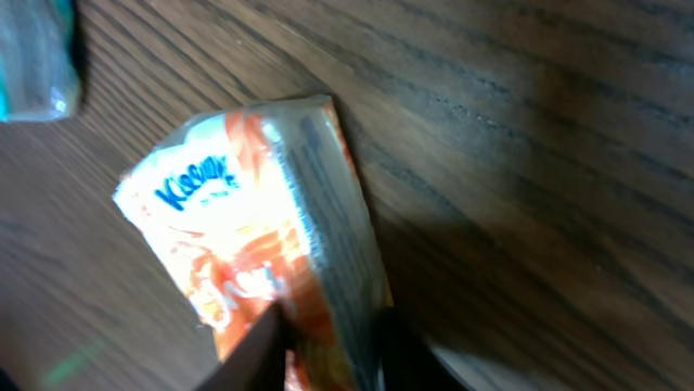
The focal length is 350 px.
more distant: the spot at (x=569, y=127) or the spot at (x=28, y=243): The spot at (x=28, y=243)
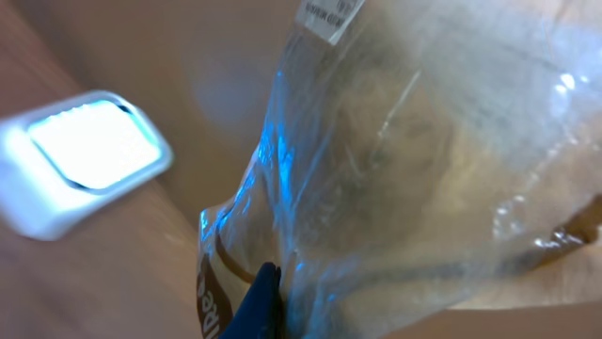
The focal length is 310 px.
more distant: the spot at (x=71, y=39) or the spot at (x=230, y=35): The spot at (x=71, y=39)
